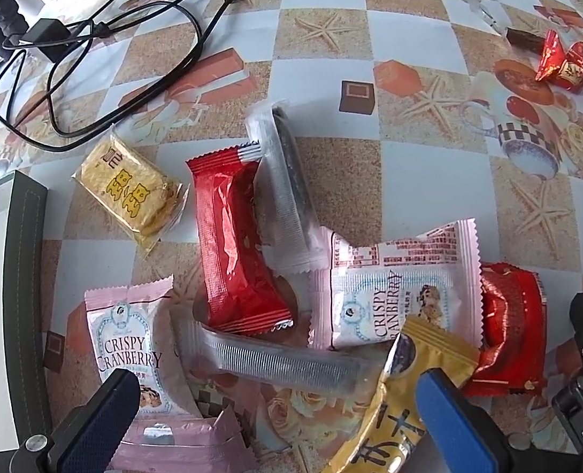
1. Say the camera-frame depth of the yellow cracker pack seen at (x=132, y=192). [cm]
17.1
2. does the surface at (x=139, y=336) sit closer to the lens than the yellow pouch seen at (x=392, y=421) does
no
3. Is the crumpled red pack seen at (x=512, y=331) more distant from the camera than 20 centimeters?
no
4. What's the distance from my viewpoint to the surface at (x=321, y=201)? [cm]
17.1
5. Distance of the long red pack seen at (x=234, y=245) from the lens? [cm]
14.6
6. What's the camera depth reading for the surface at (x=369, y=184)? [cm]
17.1
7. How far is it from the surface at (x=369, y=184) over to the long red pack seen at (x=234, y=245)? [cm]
7.8
